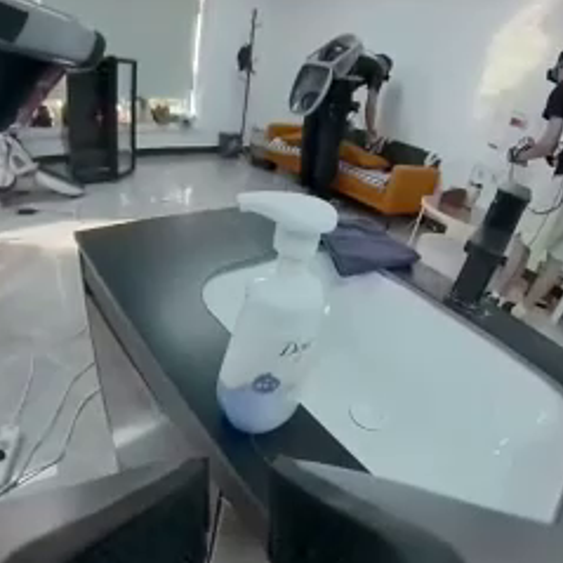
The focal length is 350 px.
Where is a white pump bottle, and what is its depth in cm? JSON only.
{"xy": [276, 316], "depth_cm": 20.5}
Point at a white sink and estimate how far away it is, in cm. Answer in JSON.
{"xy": [481, 382], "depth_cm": 36.5}
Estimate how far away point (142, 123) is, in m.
3.522
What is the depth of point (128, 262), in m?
0.441
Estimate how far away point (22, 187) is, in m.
2.294
